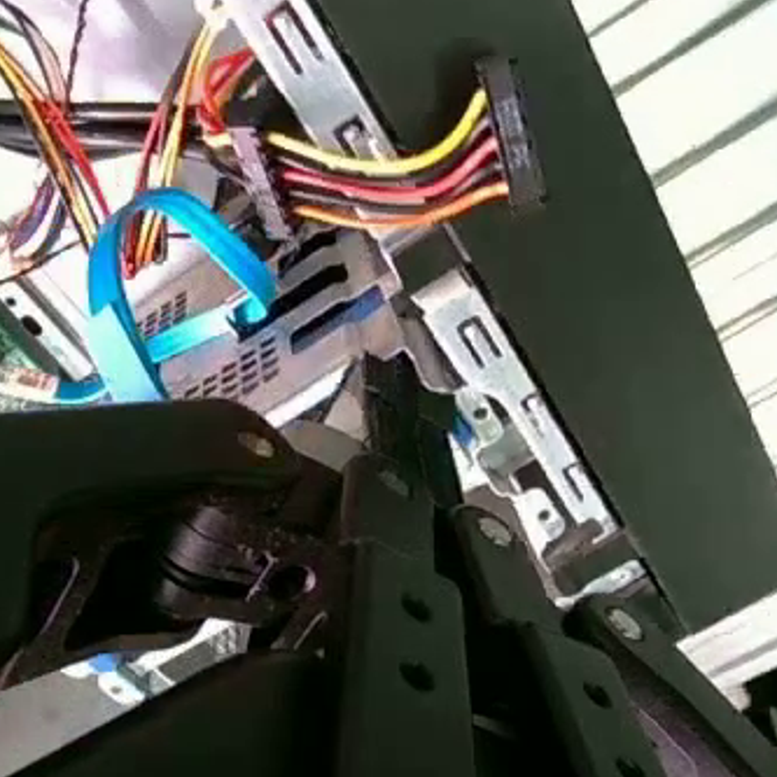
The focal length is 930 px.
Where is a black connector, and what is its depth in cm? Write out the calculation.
Location: (495, 71)
Edges: (494, 59), (530, 206)
Apparent size = sqrt((530 - 494)^2 + (206 - 59)^2) = 151 px
Actual size ≈ 2.3 cm
Distance = focal length * actual size / apparent size = 930 * 2.3 / 151 = 14.2 cm
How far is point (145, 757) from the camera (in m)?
0.072
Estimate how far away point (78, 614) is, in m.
0.102
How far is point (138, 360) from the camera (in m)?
0.161
